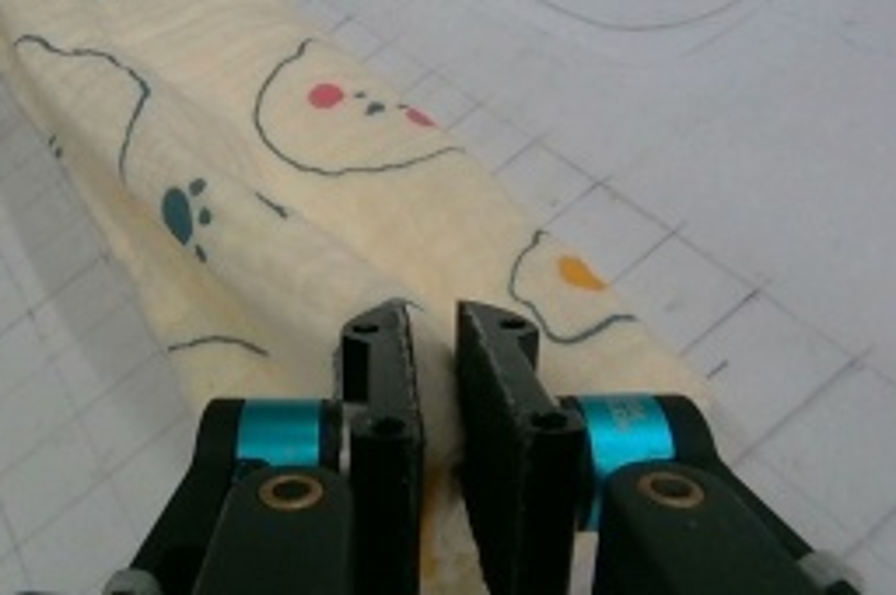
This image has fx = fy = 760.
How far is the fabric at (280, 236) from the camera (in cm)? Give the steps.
Real size ≈ 8.0 cm
Opposite edges: (164, 348), (415, 108)
Size in the image = √((415 - 164)² + (348 - 108)²) = 347 px
Depth = focal length × real size / size in the image = 760 × 8.0 / 347 = 17.5 cm
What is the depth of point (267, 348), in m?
0.159
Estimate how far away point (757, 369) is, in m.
0.128
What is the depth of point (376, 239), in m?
0.164
